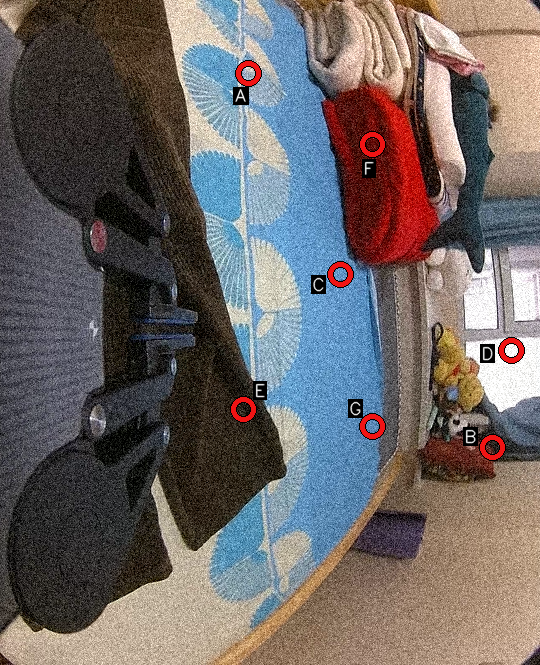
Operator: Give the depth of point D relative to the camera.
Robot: 151.9 centimeters.
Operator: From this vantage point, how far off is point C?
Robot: 79.8 centimeters.
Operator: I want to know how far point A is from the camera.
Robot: 51.8 centimeters.
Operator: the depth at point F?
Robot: 72.3 centimeters.
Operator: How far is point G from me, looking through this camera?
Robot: 94.3 centimeters.
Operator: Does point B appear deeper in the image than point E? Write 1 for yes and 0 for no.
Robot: 1
